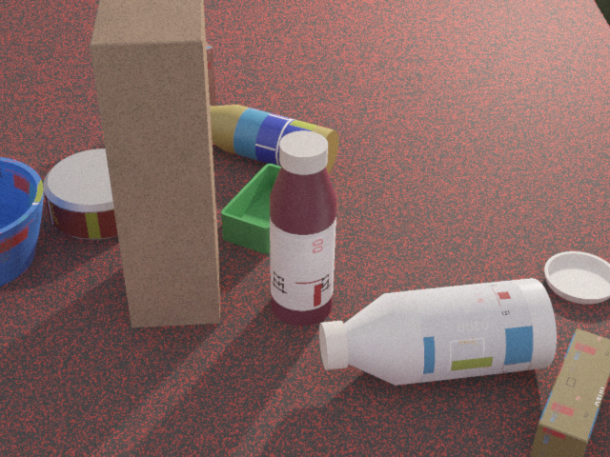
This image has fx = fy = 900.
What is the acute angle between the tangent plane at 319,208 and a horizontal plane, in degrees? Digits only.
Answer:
72
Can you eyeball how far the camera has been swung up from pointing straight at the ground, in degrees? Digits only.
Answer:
52
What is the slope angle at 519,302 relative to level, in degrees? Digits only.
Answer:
15
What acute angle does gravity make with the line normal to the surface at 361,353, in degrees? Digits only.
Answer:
73
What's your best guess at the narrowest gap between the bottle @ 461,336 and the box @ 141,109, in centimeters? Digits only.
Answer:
7.6
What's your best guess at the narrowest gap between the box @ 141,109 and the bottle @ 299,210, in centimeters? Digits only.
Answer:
3.6
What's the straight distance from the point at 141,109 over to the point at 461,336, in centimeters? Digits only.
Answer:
23.7
